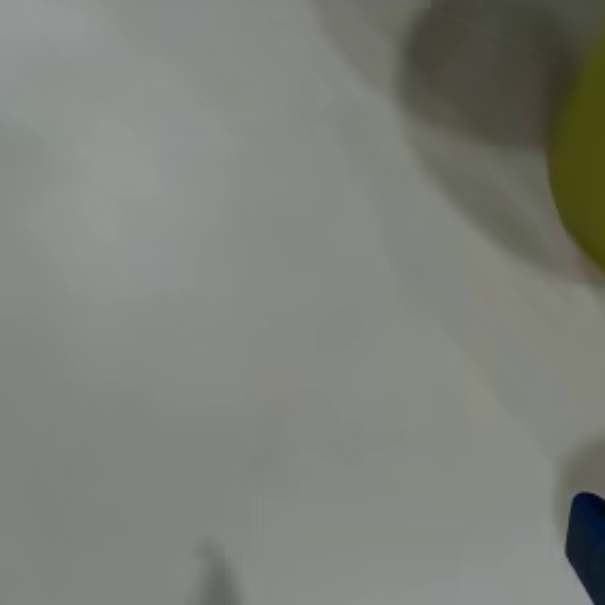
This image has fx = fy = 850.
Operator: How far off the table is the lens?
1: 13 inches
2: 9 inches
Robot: 1: 13 inches
